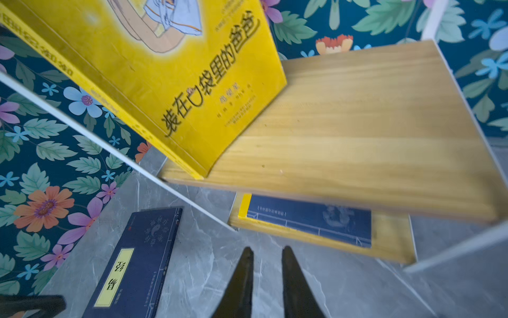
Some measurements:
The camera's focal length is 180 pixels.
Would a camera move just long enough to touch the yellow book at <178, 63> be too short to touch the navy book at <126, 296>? yes
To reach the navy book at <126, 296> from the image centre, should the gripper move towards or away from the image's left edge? towards
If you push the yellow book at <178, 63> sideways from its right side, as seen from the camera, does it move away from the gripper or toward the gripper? away from the gripper
